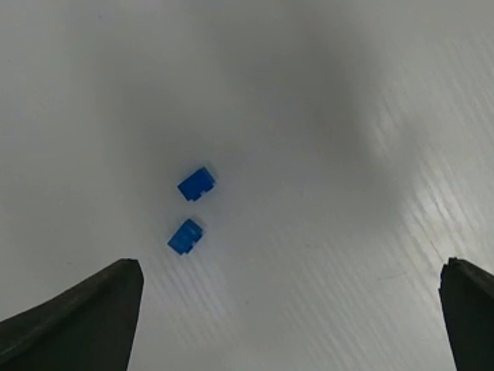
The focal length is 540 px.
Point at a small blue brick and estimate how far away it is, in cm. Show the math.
Position in the image: (202, 182)
Edges: (184, 194), (210, 175)
Span in pixels = sqrt((210 - 184)**2 + (194 - 175)**2) = 32 px
Actual span ~ 1.7 cm
Depth = focal length * actual span / span in pixels = 540 * 1.7 / 32 = 28.7 cm
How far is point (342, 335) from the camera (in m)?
0.283
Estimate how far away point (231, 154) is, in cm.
27.2
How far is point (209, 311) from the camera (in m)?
0.286
